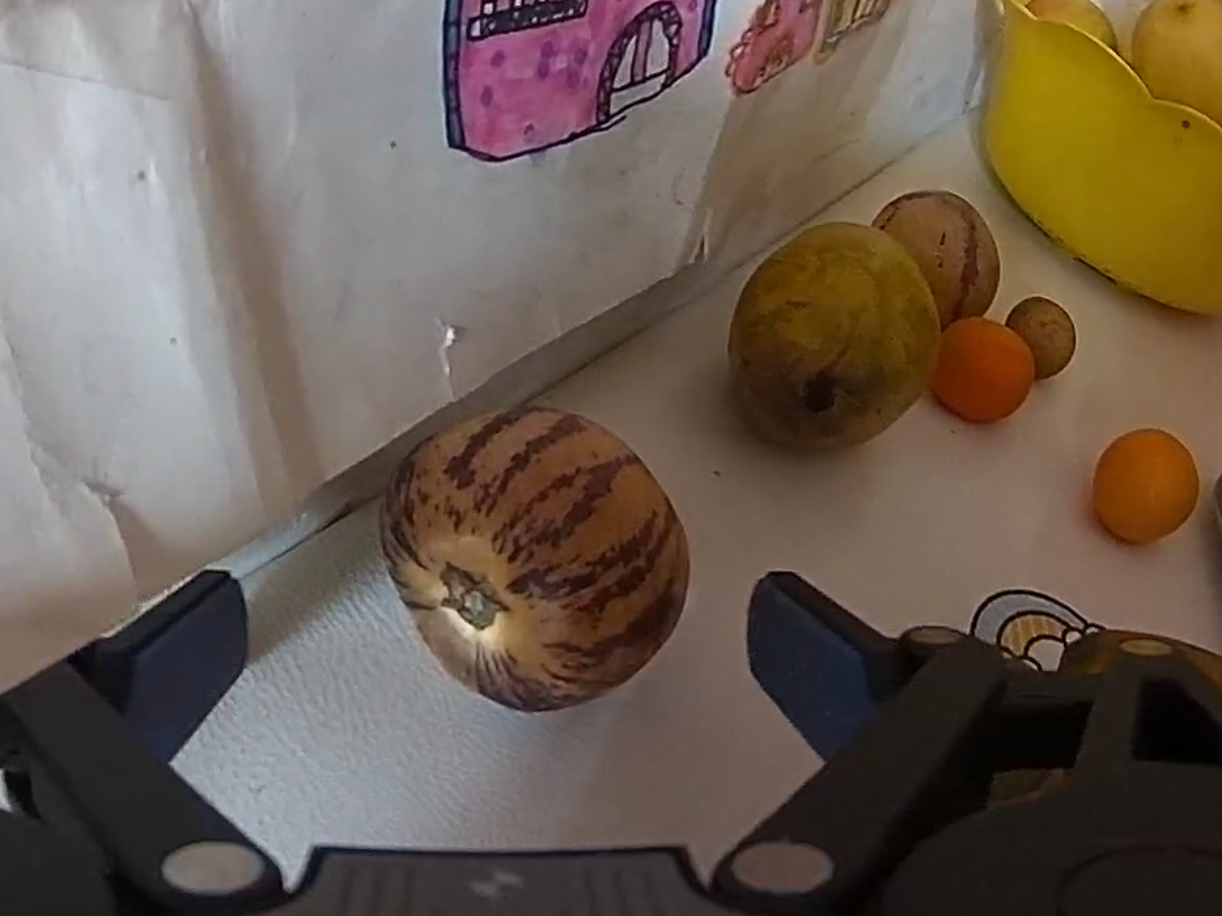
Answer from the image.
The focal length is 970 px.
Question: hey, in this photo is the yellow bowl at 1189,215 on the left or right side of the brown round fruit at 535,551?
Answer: right

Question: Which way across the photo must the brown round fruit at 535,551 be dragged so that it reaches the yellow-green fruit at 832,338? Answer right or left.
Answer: right

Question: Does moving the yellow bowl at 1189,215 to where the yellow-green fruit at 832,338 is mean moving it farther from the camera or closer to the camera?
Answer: closer

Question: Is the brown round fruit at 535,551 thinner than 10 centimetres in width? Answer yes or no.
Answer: yes

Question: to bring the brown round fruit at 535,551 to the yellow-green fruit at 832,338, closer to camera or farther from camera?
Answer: farther

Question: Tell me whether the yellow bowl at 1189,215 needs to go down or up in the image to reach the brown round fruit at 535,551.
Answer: down

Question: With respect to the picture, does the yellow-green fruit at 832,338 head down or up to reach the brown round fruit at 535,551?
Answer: down

